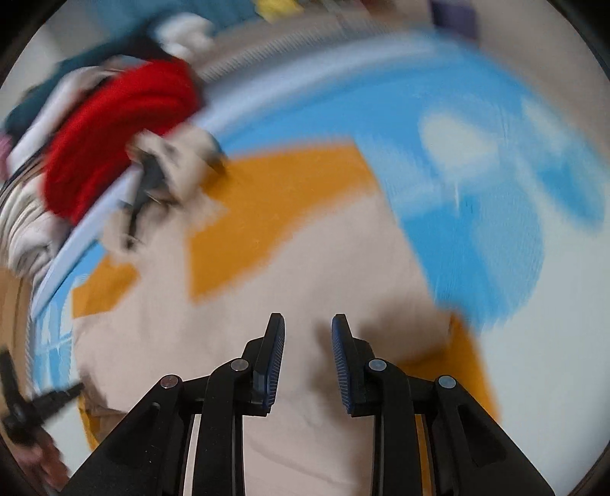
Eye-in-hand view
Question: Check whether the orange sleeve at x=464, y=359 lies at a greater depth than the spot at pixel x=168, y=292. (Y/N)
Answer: N

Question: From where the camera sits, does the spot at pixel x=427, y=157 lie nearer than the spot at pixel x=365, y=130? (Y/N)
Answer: Y

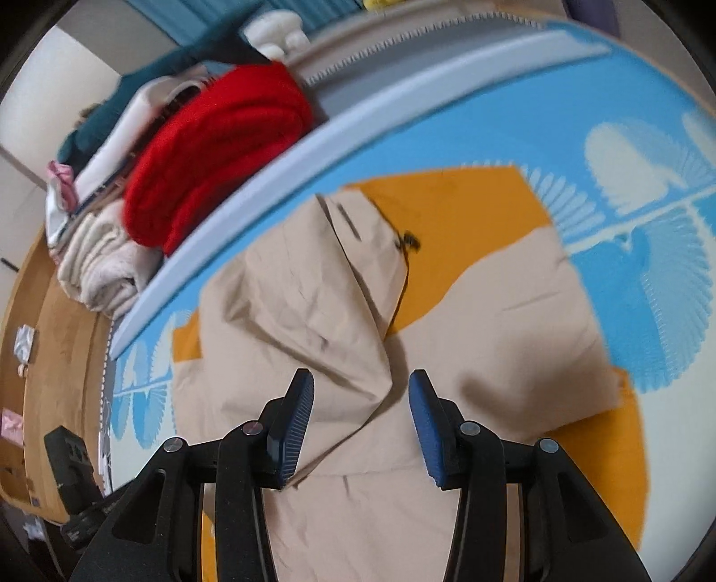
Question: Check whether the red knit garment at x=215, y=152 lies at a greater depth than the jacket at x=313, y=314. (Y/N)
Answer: Y

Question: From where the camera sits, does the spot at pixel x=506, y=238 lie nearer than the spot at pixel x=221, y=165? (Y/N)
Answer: Y

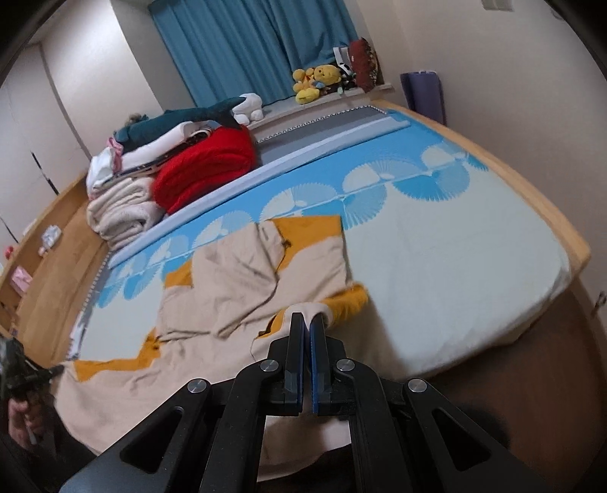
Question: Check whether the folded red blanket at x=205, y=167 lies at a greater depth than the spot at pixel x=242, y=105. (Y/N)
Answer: N

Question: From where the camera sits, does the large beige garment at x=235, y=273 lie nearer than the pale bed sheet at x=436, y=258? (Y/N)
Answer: N

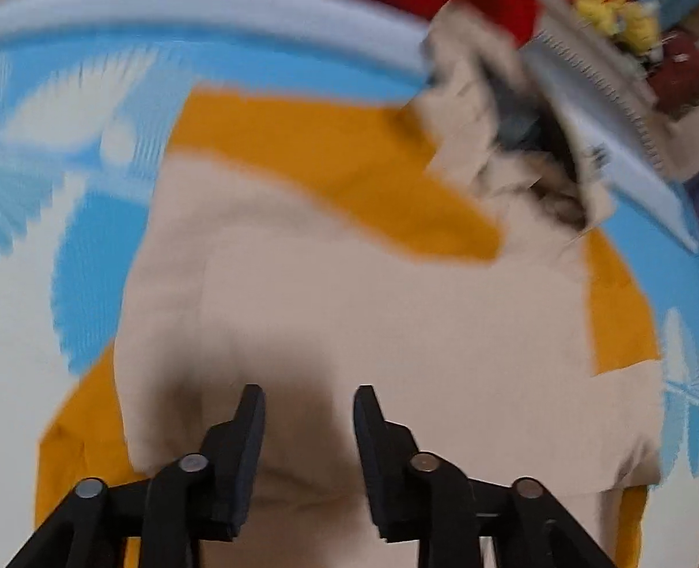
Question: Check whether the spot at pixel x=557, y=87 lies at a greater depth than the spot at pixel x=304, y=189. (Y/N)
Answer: Y

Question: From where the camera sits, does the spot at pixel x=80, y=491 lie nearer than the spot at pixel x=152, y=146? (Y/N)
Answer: Y

